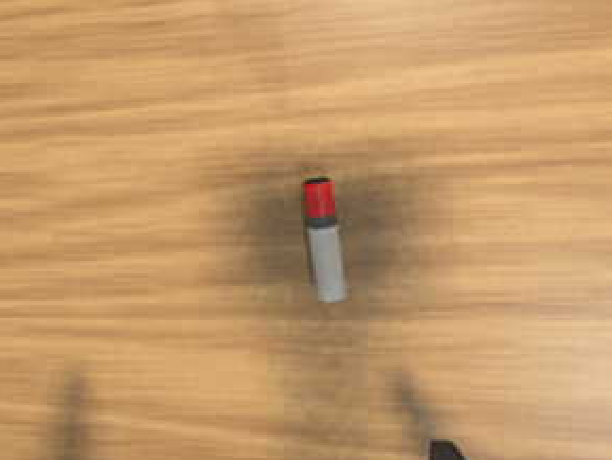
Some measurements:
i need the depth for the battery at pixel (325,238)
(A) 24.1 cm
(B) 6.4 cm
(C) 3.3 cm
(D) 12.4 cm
A
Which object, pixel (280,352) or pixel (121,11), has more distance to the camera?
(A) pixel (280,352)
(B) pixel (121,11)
A
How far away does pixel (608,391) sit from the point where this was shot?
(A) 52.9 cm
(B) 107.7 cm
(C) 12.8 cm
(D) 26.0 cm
D
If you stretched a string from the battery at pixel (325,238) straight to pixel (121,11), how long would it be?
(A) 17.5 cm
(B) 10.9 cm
B
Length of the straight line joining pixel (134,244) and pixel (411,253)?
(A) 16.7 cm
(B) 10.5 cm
B
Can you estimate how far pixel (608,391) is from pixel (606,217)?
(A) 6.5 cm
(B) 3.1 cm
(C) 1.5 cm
A
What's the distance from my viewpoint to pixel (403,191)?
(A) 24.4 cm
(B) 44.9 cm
A
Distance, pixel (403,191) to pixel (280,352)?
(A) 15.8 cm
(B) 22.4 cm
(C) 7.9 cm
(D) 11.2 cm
C
